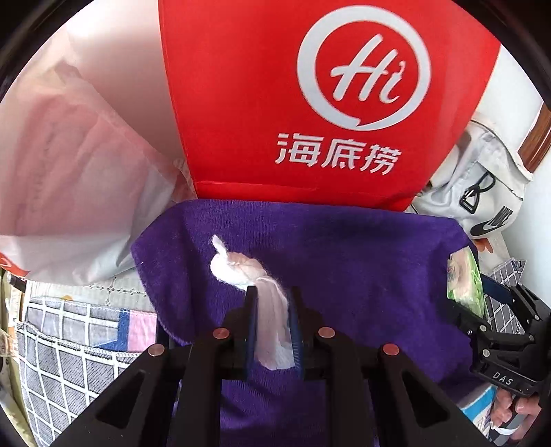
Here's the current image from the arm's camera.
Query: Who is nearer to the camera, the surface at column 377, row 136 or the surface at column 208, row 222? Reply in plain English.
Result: The surface at column 377, row 136, by the look of it.
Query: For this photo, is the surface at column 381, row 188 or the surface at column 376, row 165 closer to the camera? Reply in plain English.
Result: The surface at column 376, row 165 is nearer the lens.
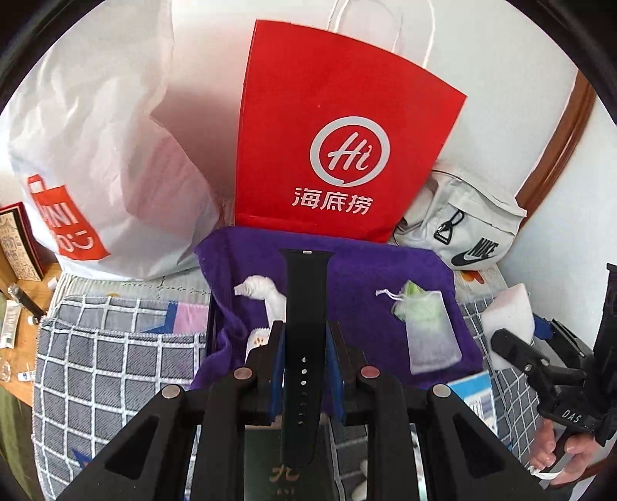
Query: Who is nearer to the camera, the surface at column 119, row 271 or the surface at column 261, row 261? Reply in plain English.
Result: The surface at column 119, row 271, by the look of it.
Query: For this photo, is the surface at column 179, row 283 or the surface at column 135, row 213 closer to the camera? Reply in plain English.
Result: The surface at column 135, row 213 is nearer the lens.
